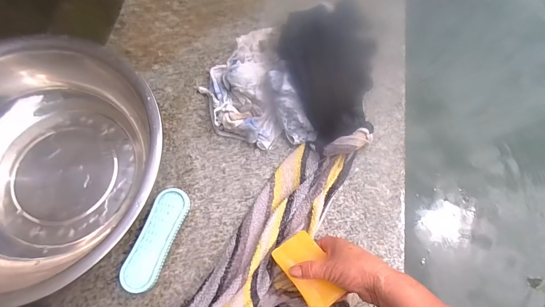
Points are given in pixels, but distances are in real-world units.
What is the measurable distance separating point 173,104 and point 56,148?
8.35 inches

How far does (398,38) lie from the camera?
1.935 feet

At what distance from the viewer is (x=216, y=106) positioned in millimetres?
515

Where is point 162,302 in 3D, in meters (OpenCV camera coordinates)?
(-0.164, 0.223, 0.438)

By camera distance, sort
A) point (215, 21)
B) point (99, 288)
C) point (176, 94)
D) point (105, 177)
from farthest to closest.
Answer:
point (215, 21), point (176, 94), point (105, 177), point (99, 288)

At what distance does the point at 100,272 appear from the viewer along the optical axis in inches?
17.59

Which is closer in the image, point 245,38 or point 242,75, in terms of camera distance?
point 242,75

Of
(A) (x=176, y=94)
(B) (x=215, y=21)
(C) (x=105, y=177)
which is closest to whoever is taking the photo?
(C) (x=105, y=177)

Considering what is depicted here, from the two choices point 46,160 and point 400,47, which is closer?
point 46,160

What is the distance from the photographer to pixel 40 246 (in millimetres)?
455

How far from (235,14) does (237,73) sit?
214mm

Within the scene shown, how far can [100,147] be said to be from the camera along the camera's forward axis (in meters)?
0.52

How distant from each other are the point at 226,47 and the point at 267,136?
0.22m

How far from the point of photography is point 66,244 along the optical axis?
0.46 metres

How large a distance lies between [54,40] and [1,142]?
9.34 inches

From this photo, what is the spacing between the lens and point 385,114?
559mm

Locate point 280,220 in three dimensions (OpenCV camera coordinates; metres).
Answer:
(0.013, 0.107, 0.467)

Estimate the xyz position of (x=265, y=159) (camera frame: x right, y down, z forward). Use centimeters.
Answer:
(-1.3, 1.0, 52.1)

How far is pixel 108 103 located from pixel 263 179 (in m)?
0.29

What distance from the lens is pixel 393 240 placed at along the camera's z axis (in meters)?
0.48

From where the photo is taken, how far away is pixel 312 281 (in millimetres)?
387

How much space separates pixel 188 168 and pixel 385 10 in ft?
1.61

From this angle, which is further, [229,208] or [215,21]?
[215,21]
